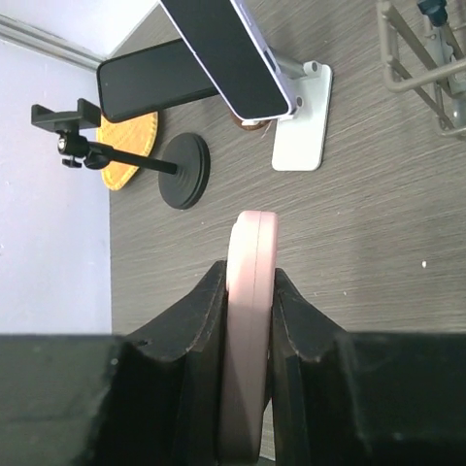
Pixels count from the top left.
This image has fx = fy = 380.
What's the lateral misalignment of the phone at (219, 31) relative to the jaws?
Should be 1.1 in left.
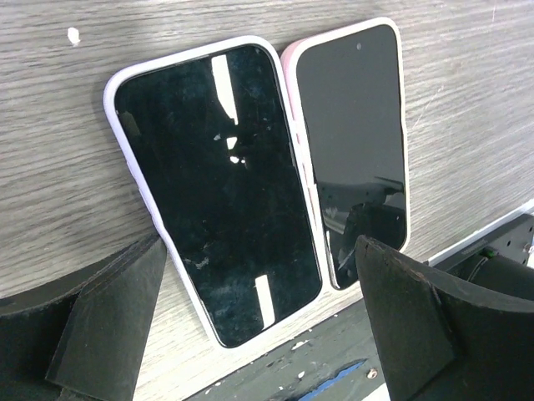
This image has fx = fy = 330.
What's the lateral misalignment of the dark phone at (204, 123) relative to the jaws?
Should be 0.9 in left.
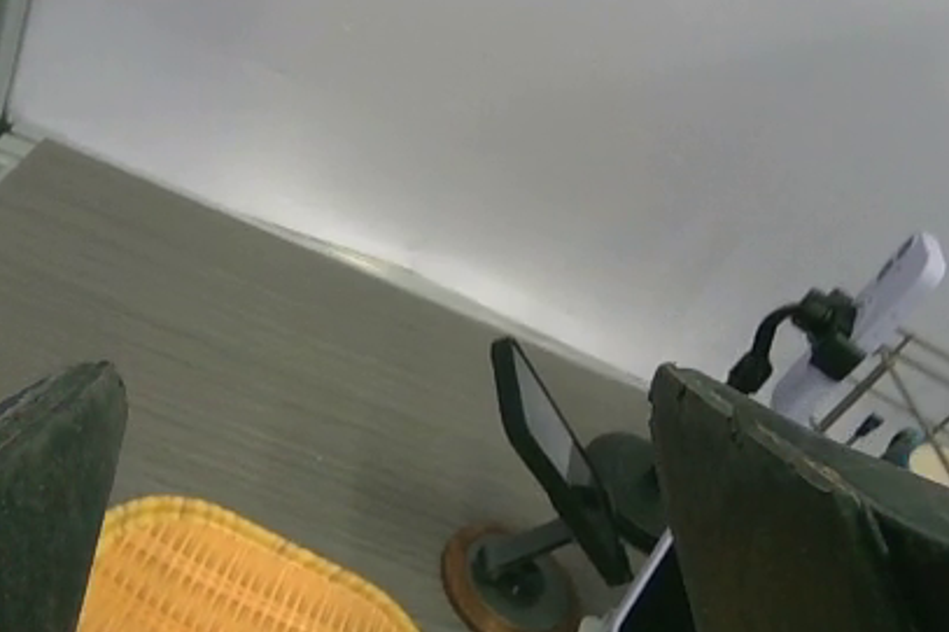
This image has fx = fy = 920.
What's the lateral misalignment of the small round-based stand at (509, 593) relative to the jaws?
Should be 2.6 in right.
